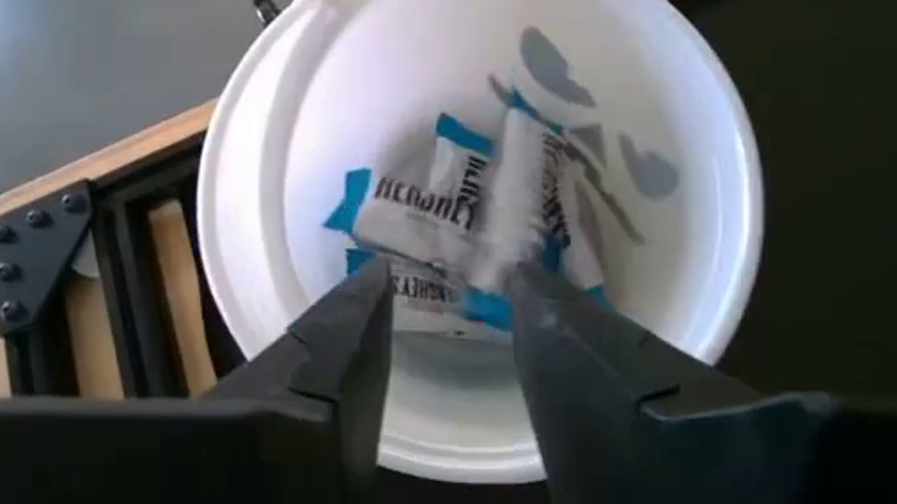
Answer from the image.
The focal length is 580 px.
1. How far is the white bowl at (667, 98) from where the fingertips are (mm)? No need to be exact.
101mm away.
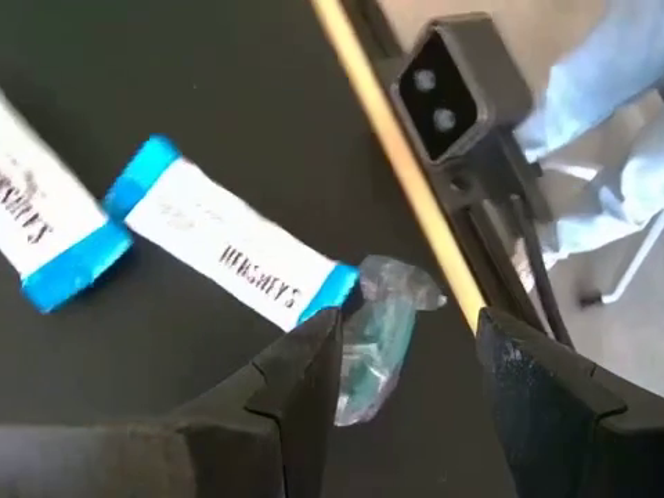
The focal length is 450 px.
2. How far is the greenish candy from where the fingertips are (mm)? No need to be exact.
53mm away.
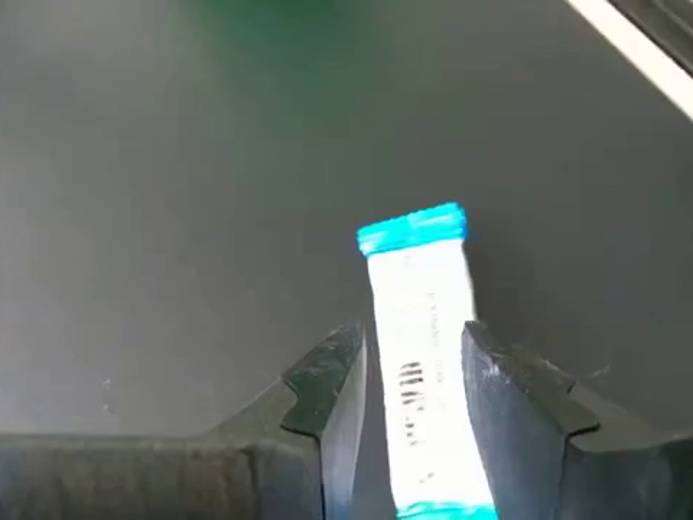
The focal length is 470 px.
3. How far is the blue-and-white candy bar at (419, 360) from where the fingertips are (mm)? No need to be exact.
22mm away.
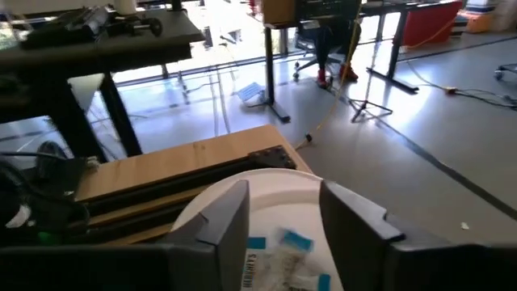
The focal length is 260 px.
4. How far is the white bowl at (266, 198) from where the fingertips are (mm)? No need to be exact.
159mm away.
